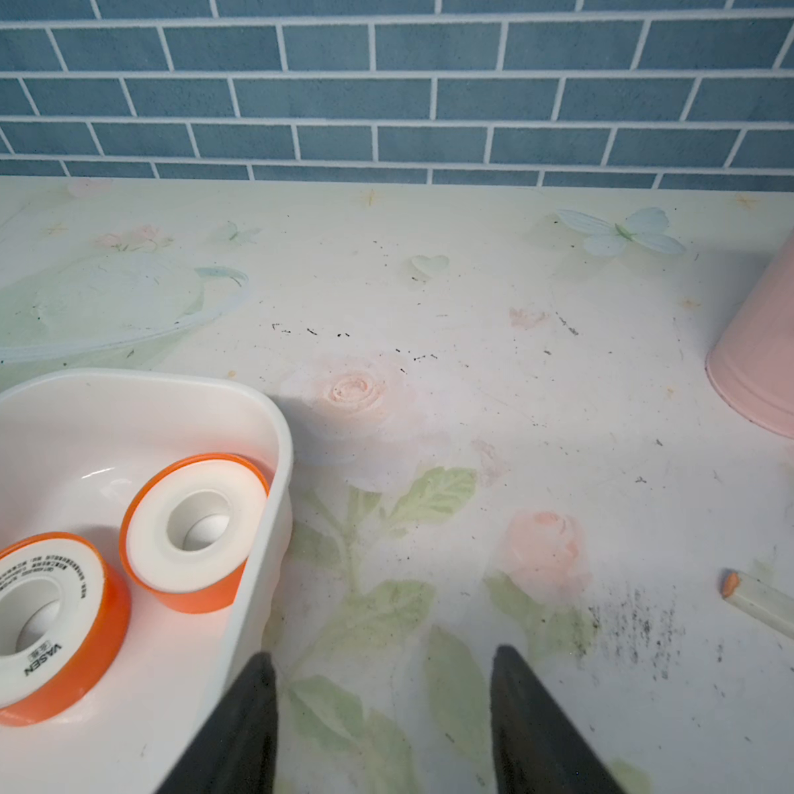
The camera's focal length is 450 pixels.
Which direction, left or right, would the orange-rimmed roll seen at (x=45, y=663) travel in this view if relocated farther from the gripper on the same side?
Answer: Left
Moving the orange-rimmed roll seen at (x=45, y=663) the least distance sideways to touch a side border, which border, right or left, would it touch?
Answer: Left
